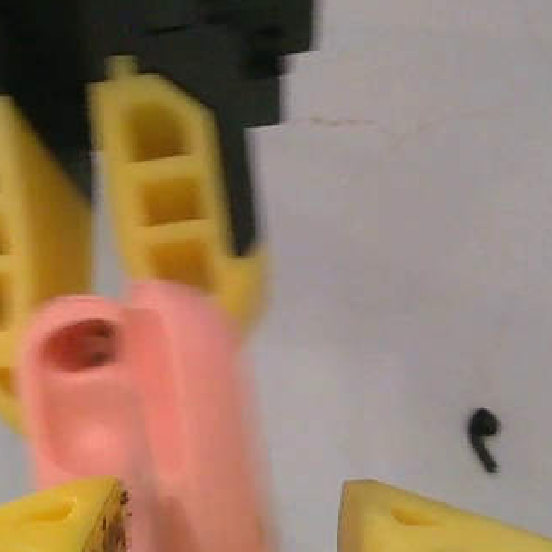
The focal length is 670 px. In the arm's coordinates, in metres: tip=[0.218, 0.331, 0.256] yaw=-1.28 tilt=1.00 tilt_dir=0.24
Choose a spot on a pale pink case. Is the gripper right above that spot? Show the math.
Pale pink case: at (134, 388)
Spot straight below the gripper: (233, 510)
Error right in the image ≈ -0.016 m
Error up in the image ≈ 0.017 m
Image right, in the arm's axes = (cos(yaw), sin(yaw)) = (cos(-1.28), sin(-1.28)) = (0.287, -0.958)
Image up, in the arm's axes = (-sin(yaw), cos(yaw)) = (0.958, 0.287)
Move = error right * image right + error up * image up = -0.016 * (0.287, -0.958) + 0.017 * (0.958, 0.287) = (0.012, 0.020) m
New position = tip + move = (0.218, 0.331) + (0.012, 0.020) = (0.230, 0.351) m
Length of the move = sqrt(0.012^2 + 0.020^2) = 0.023 m
Lined up (within 0.02 m)? 0.023 >= 0.02, so no
